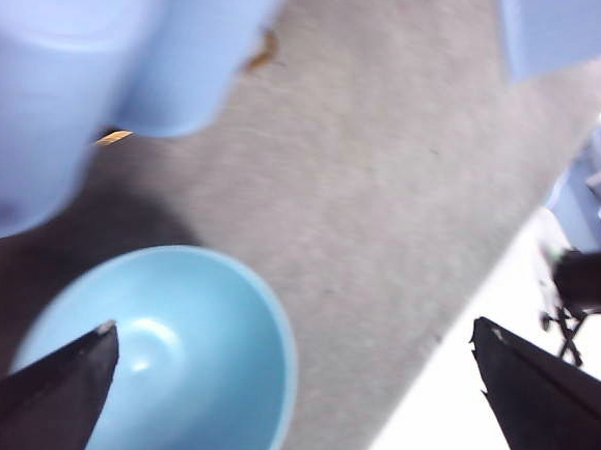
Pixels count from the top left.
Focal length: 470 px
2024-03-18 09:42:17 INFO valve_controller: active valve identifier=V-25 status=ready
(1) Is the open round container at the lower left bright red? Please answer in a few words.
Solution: No, it is light blue.
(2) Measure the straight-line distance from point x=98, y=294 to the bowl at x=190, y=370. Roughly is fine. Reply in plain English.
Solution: roughly 3 inches
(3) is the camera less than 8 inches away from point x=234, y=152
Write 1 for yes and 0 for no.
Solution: 0
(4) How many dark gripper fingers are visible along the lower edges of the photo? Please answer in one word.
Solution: Two
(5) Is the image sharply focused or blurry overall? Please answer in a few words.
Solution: Blurry overall
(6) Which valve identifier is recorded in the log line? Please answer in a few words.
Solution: V-25
